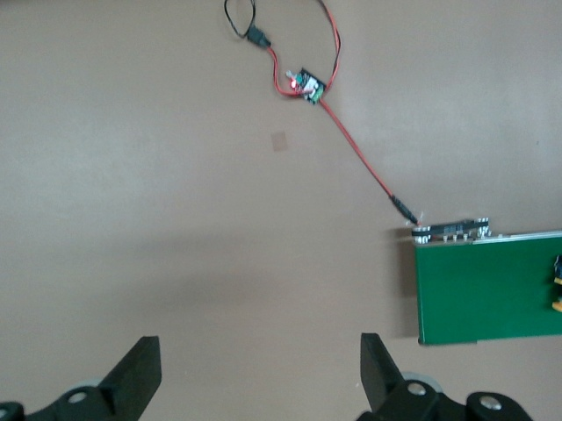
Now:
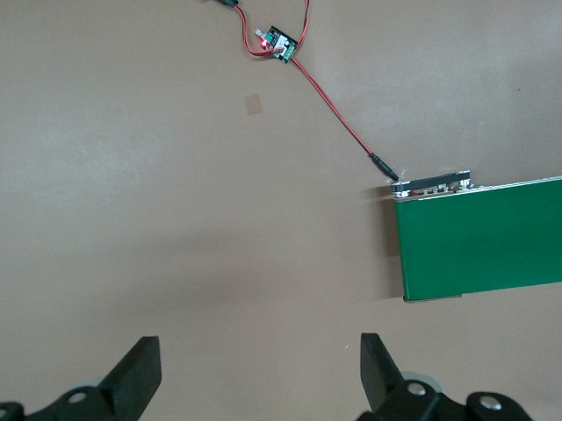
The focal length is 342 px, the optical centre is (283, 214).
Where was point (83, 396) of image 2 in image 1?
on the gripper
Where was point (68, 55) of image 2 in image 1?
[103, 84]
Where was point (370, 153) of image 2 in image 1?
[390, 195]
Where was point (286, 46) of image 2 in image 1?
[315, 88]
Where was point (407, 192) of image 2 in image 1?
[427, 237]
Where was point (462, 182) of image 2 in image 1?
[480, 230]
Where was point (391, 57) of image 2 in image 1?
[415, 105]
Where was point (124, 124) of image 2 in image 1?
[151, 152]
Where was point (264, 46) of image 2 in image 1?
[294, 86]
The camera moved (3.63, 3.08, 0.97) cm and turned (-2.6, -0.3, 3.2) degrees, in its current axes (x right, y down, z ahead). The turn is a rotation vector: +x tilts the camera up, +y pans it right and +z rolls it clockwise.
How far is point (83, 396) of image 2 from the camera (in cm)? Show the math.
In image 1: it moves with the camera, so can't triangulate
Estimated depth ≈ 10.3 cm
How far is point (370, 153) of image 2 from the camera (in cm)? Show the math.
In image 1: (390, 195)
Lens distortion: small
Without the rotation = (390, 195) rotated by (2.6, 0.3, -3.2) degrees = (391, 173)
Disparity in x = 391 − 370 = 21 px
Pixels from centre = 391 − 283 = 108 px
Depth = (focal length × move right − pixels from centre × move ahead) / disparity = (342 × 3.63 − 108 × 0.97) / 21 = (1241.46 − 104.76) / 21 = 1136.7 / 21 = 54.1 cm
